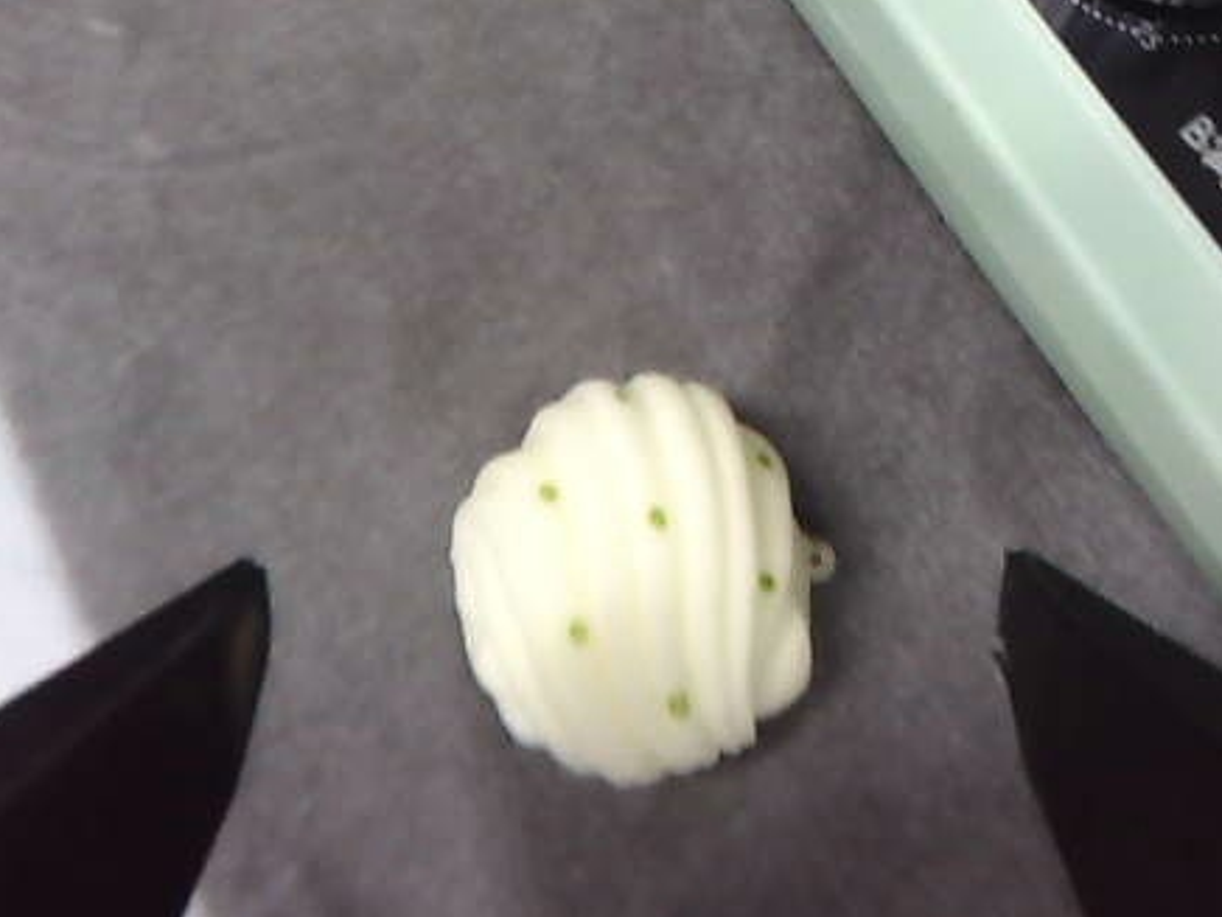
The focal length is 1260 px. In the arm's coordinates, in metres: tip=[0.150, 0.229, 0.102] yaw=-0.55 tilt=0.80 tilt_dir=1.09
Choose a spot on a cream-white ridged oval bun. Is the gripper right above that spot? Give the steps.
Cream-white ridged oval bun: at (637, 579)
Spot straight below the gripper: (659, 662)
Offset right in the picture ≈ -0.003 m
Offset up in the picture ≈ 0.010 m
Picture right, in the arm's axes = (cos(yaw), sin(yaw)) = (cos(-0.55), sin(-0.55)) = (0.853, -0.523)
Picture up, in the arm's axes = (-sin(yaw), cos(yaw)) = (0.523, 0.853)
Move = offset right · picture right + offset up · picture up = -0.003 · (0.853, -0.523) + 0.010 · (0.523, 0.853) = (0.003, 0.010) m
Target = tip + move = (0.150, 0.229) + (0.003, 0.010) = (0.153, 0.239) m
Distance to move = √(0.003² + 0.010²) = 0.010 m
Lined up (within 0.02 m)? 0.010 < 0.02, so yes
